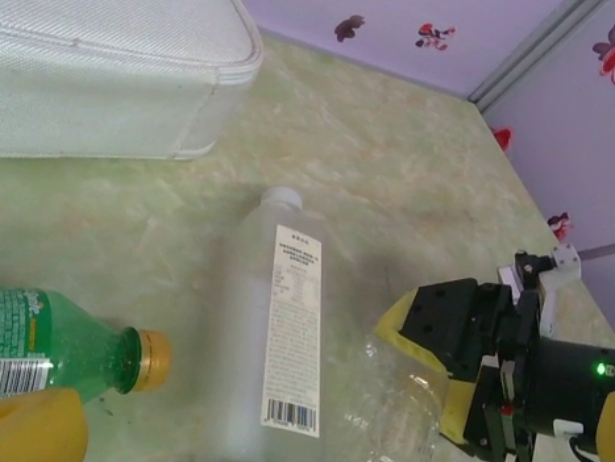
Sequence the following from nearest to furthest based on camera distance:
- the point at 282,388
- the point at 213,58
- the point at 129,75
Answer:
the point at 282,388
the point at 129,75
the point at 213,58

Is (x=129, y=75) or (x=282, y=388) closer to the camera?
(x=282, y=388)

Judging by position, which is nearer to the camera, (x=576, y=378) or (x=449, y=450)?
(x=576, y=378)

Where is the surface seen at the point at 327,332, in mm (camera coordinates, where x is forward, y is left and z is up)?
(375, -15, -73)

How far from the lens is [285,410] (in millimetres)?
253

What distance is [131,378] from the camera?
253 millimetres

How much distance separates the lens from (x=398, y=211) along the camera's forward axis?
0.511m

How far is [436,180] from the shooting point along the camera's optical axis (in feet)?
1.939

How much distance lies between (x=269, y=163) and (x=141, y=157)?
0.381ft

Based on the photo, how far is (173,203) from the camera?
0.365m

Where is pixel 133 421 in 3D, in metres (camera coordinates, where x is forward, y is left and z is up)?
(0.270, 0.089, -0.098)

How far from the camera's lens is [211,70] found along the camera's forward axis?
325 millimetres

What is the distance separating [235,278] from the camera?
31.9 cm

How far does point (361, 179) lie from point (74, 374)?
34.0cm

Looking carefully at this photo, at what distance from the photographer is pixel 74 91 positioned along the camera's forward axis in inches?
11.35

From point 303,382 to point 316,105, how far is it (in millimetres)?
343

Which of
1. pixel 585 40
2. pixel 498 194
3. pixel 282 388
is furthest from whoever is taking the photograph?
pixel 585 40

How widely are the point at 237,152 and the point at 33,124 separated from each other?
16.6cm

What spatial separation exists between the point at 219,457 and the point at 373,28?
561mm

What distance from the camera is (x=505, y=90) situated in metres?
0.817

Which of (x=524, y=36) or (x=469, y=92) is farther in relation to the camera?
(x=469, y=92)

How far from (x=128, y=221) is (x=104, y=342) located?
109 mm

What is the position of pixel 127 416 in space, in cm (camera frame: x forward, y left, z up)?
(27.0, 9.2, -9.5)
